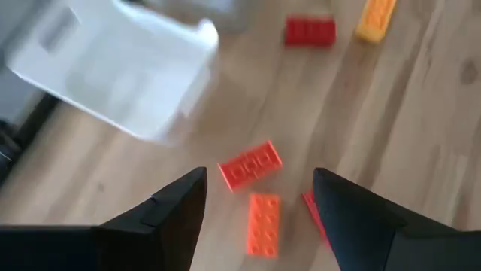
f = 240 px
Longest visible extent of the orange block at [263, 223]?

About 63 millimetres.

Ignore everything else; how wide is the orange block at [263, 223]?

About 33 millimetres.

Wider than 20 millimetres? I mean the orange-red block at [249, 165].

Yes.

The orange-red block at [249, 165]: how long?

About 65 millimetres.

